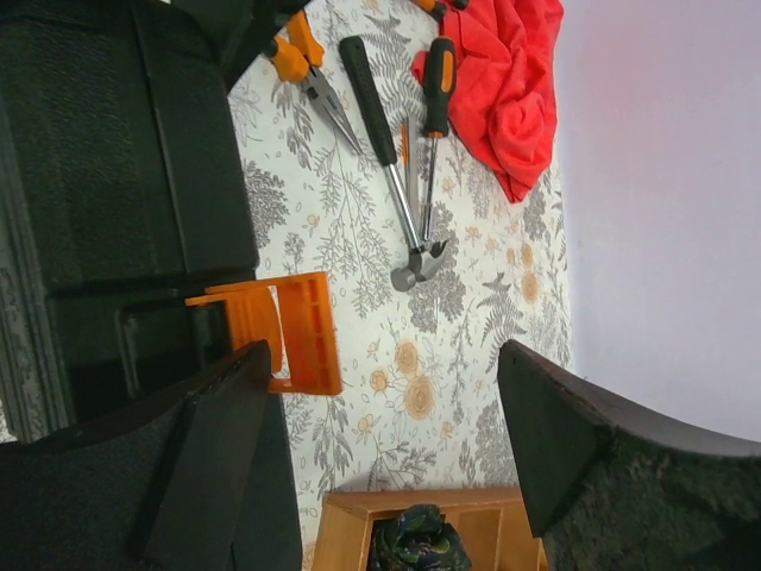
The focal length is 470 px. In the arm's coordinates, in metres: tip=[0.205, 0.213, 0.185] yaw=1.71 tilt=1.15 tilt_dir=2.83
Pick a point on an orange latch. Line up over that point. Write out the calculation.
Orange latch: at (296, 326)
Going straight down, the gripper lands at: (177, 341)
Offset right in the image ≈ -0.023 m, ignoring height (the point only appears right of the landing spot because of the viewpoint)
Offset up in the image ≈ 0.007 m
Image right, in the arm's axes = (cos(yaw), sin(yaw)) = (cos(1.71), sin(1.71)) = (-0.139, 0.990)
Image up, in the arm's axes = (-sin(yaw), cos(yaw)) = (-0.990, -0.139)
Move = offset right * image right + offset up * image up = -0.023 * (-0.139, 0.990) + 0.007 * (-0.990, -0.139) = (-0.004, -0.024) m
Target = tip + move = (0.205, 0.213) + (-0.004, -0.024) = (0.201, 0.189) m
Length of the move = sqrt((-0.004)^2 + (-0.024)^2) = 0.024 m
Lined up before the move (within 0.02 m)? 0.024 >= 0.02, so no
